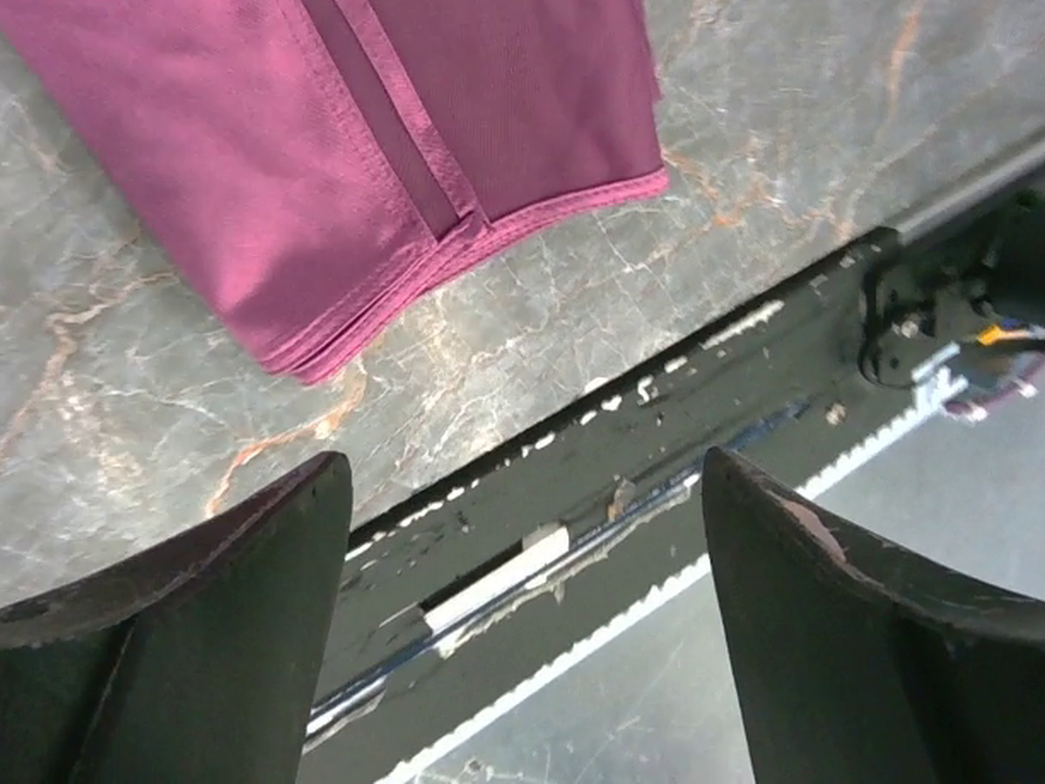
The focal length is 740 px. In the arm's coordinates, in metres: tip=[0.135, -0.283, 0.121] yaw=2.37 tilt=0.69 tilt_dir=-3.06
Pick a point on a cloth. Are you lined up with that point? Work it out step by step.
Cloth: pixel (347, 122)
Spot straight below the gripper: (373, 335)
Gap right in the image ≈ 0.001 m
Gap up in the image ≈ 0.062 m
Image right, in the arm's axes = (cos(yaw), sin(yaw)) = (cos(2.37), sin(2.37)) = (-0.717, 0.697)
Image up, in the arm's axes = (-sin(yaw), cos(yaw)) = (-0.697, -0.717)
Move = gap right × image right + gap up × image up = 0.001 × (-0.717, 0.697) + 0.062 × (-0.697, -0.717) = (-0.044, -0.044) m
New position = tip + move = (0.135, -0.283) + (-0.044, -0.044) = (0.091, -0.327) m
Length of the move = √((-0.044)² + (-0.044)²) = 0.062 m
Lined up (within 0.02 m)? 0.062 ≥ 0.02, so no
